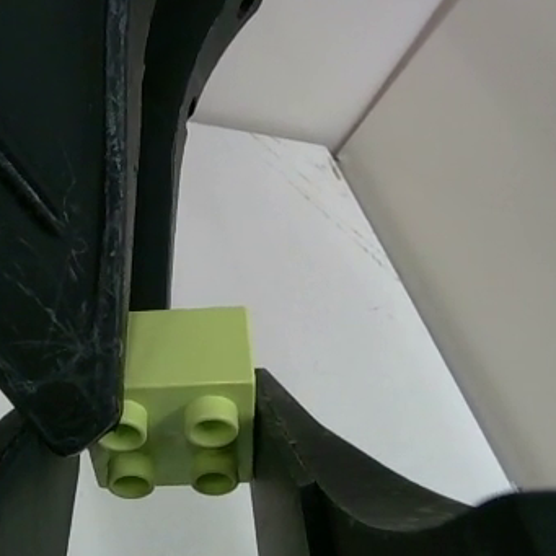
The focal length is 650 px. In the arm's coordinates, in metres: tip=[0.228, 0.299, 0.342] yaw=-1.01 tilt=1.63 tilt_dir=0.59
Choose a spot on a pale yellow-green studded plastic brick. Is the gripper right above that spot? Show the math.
Pale yellow-green studded plastic brick: pixel (186, 428)
Where the gripper would land: (165, 386)
Gap right in the picture ≈ -0.002 m
Gap up in the picture ≈ -0.022 m
Picture right, in the arm's axes = (cos(yaw), sin(yaw)) = (cos(-1.01), sin(-1.01)) = (0.532, -0.847)
Picture up, in the arm's axes = (-sin(yaw), cos(yaw)) = (0.847, 0.532)
Move = gap right × picture right + gap up × picture up = -0.002 × (0.532, -0.847) + (-0.022) × (0.847, 0.532) = (-0.020, -0.010) m
Goal = tip + move = (0.228, 0.299) + (-0.020, -0.010) = (0.208, 0.289) m
Distance to move = √((-0.020)² + (-0.010)²) = 0.022 m
Lined up (within 0.02 m)? 0.022 ≥ 0.02, so no
